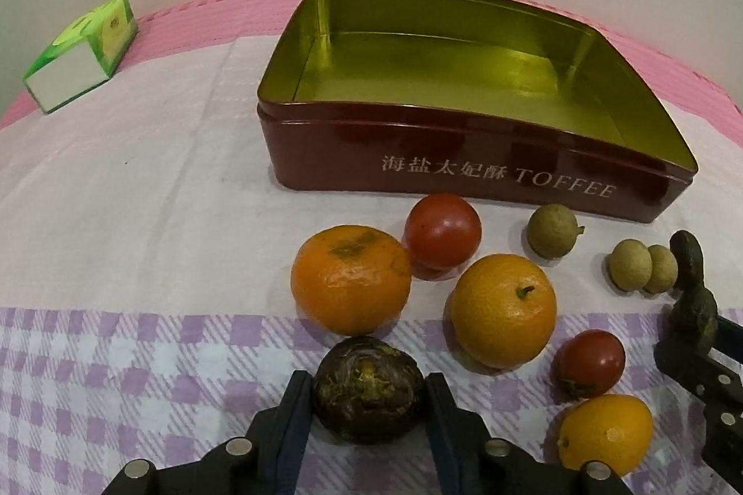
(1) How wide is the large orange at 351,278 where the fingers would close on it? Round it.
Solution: Roughly 0.04 metres.
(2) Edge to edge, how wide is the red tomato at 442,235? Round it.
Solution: Roughly 0.03 metres.
